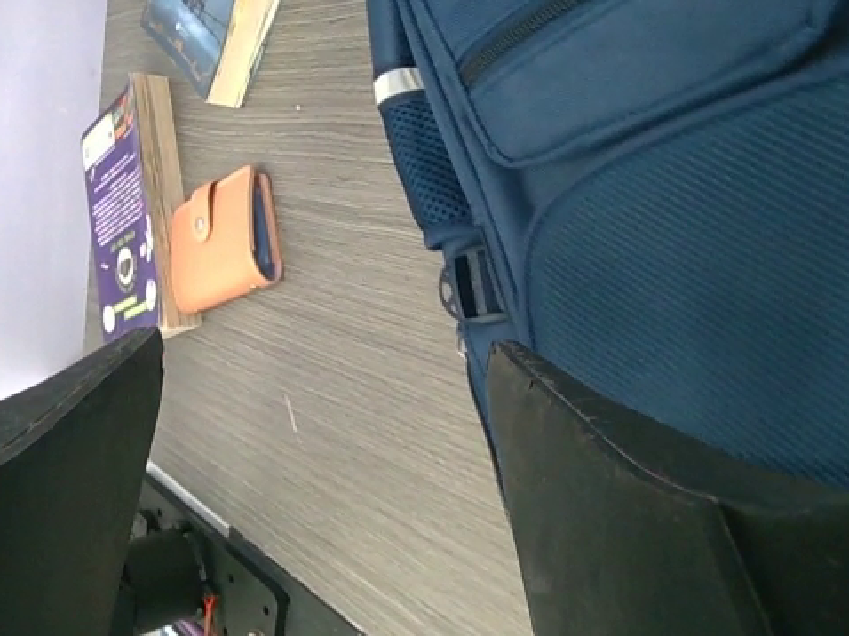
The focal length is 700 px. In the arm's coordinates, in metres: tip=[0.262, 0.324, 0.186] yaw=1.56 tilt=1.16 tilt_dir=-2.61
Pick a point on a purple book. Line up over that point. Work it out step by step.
Purple book: pixel (121, 224)
Where the gripper would land: (580, 331)
Error right in the picture ≈ -0.412 m
Error up in the picture ≈ 0.059 m
Picture right, in the arm's axes = (cos(yaw), sin(yaw)) = (cos(1.56), sin(1.56)) = (0.011, 1.000)
Picture up, in the arm's axes = (-sin(yaw), cos(yaw)) = (-1.000, 0.011)
Move = error right * picture right + error up * picture up = -0.412 * (0.011, 1.000) + 0.059 * (-1.000, 0.011) = (-0.064, -0.411) m
Target = tip + move = (0.262, 0.324) + (-0.064, -0.411) = (0.198, -0.087) m
Distance to move = sqrt((-0.064)^2 + (-0.411)^2) = 0.416 m
Lined up already (within 0.02 m)? 0.416 >= 0.02, so no
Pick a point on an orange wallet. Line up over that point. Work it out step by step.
Orange wallet: pixel (222, 240)
Where the gripper would land: (580, 331)
Error right in the picture ≈ -0.273 m
Error up in the picture ≈ 0.041 m
Picture right, in the arm's axes = (cos(yaw), sin(yaw)) = (cos(1.56), sin(1.56)) = (0.011, 1.000)
Picture up, in the arm's axes = (-sin(yaw), cos(yaw)) = (-1.000, 0.011)
Move = error right * picture right + error up * picture up = -0.273 * (0.011, 1.000) + 0.041 * (-1.000, 0.011) = (-0.044, -0.273) m
Target = tip + move = (0.262, 0.324) + (-0.044, -0.273) = (0.218, 0.051) m
Distance to move = sqrt((-0.044)^2 + (-0.273)^2) = 0.277 m
Lined up already (within 0.02 m)? 0.277 >= 0.02, so no
